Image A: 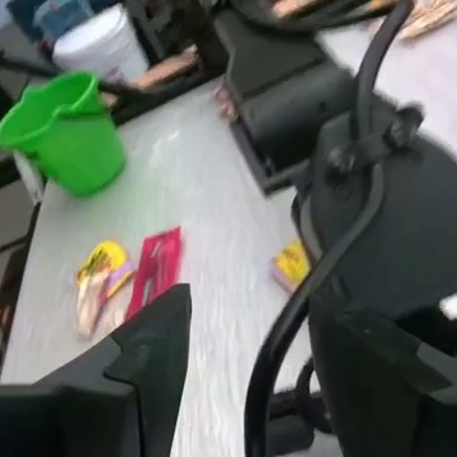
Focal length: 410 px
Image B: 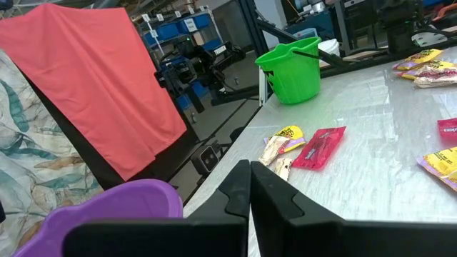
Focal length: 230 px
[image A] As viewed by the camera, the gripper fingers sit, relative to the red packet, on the right.
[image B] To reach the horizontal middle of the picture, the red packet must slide left.
